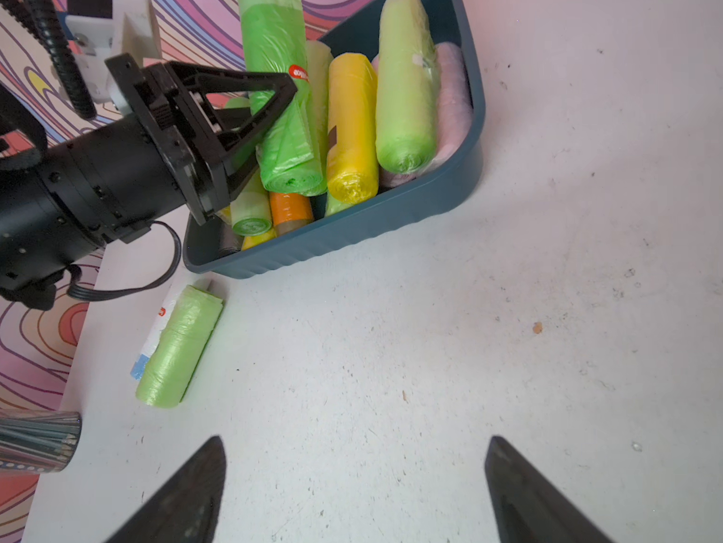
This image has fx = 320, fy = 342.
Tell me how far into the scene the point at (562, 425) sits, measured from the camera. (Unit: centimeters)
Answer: 20.3 cm.
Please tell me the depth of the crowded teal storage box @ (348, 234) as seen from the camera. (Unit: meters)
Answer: 0.300 m.
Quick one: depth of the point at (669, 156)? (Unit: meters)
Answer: 0.223 m.
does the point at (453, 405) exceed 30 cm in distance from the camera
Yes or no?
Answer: No.
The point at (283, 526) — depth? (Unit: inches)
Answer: 10.8 in.
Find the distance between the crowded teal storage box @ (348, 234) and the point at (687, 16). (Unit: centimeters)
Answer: 30.4 cm.
